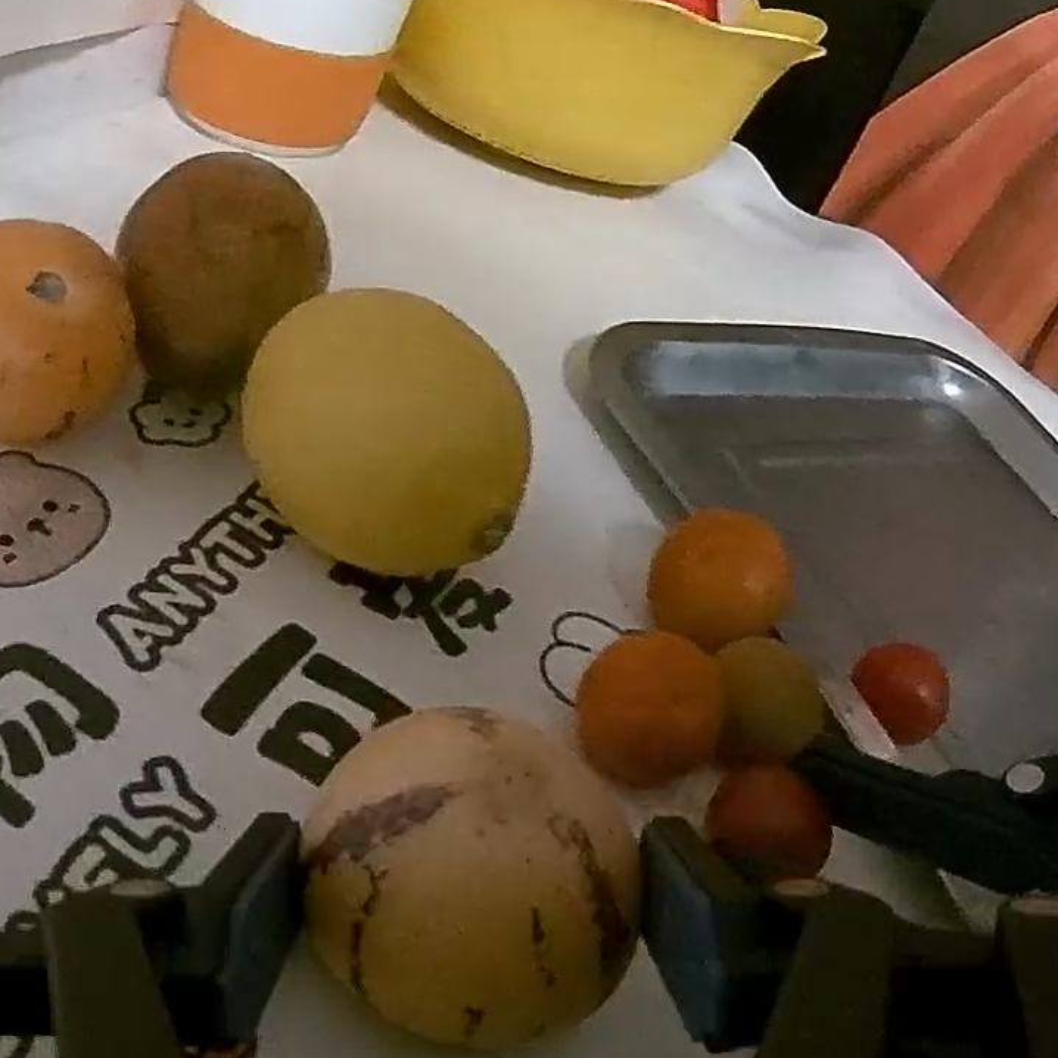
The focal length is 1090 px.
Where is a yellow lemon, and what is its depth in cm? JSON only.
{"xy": [388, 429], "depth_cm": 20.1}
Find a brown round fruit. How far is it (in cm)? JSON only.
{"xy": [226, 267], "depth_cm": 22.4}
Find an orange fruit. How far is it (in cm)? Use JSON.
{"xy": [27, 330], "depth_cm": 19.8}
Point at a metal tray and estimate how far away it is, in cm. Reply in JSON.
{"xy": [977, 411], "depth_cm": 39.8}
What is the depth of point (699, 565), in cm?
23.9
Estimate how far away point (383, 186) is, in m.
0.385
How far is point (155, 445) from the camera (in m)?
0.236
